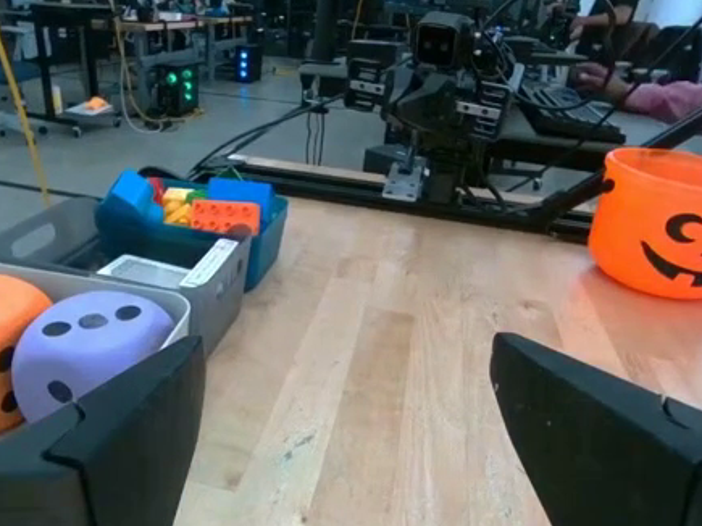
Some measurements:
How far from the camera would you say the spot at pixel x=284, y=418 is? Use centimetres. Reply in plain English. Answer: Approximately 37.6 cm.
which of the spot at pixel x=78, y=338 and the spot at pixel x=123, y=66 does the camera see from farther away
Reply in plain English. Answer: I'd go with the spot at pixel x=123, y=66.
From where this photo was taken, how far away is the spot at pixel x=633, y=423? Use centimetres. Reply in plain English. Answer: Around 7.2 cm.
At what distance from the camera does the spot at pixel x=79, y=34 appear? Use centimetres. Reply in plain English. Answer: 426.3 cm from the camera.
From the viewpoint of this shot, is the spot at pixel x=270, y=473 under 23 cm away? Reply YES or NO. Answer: NO
